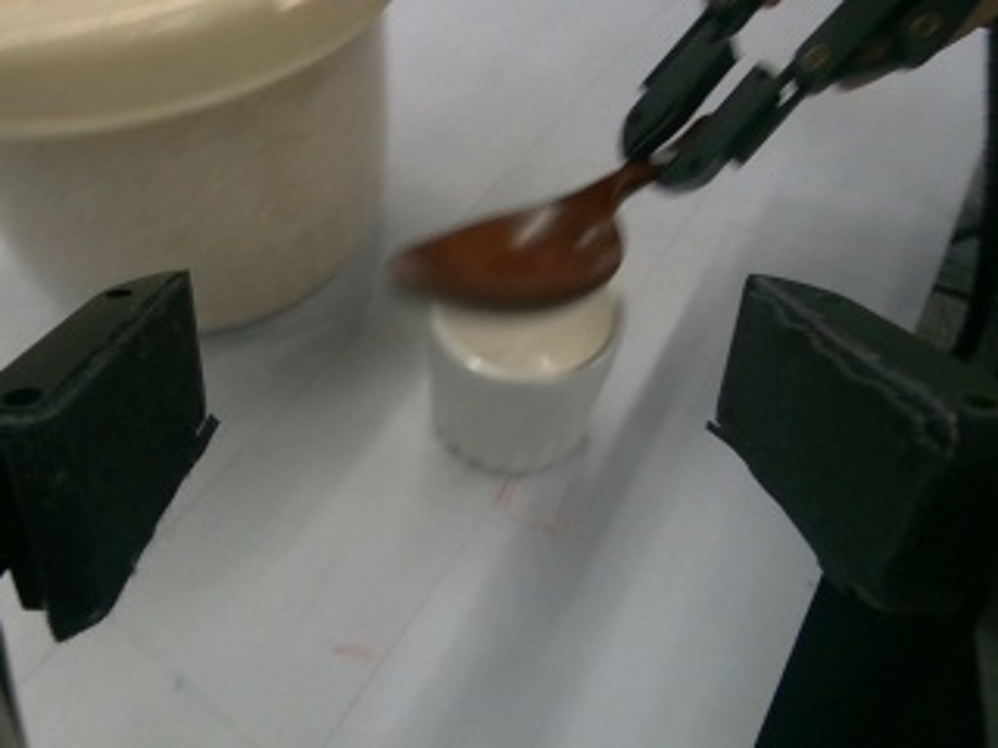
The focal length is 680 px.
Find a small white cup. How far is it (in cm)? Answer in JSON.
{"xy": [522, 363], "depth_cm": 21.0}
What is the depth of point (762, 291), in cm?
9.2
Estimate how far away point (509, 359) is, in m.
0.210
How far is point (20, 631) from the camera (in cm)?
23.1
